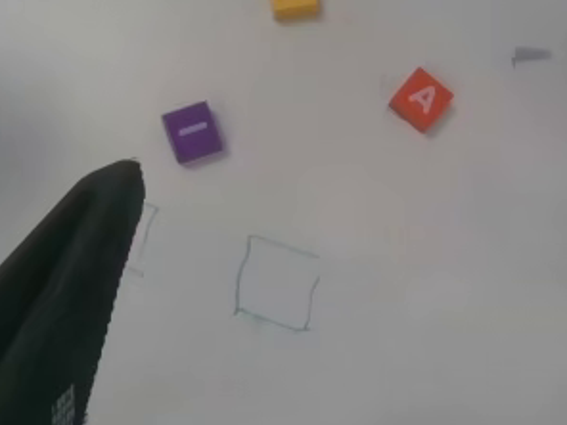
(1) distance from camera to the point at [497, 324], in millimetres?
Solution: Estimated at 393 mm.
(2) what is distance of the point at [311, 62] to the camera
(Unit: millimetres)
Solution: Maybe 415 mm.
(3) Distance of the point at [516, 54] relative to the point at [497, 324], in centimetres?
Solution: 18.6 cm
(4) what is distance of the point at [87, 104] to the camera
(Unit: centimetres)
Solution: It's 40.5 cm away.
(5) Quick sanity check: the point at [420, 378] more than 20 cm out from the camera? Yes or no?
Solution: yes
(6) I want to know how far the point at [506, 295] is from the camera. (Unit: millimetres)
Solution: Maybe 396 mm.
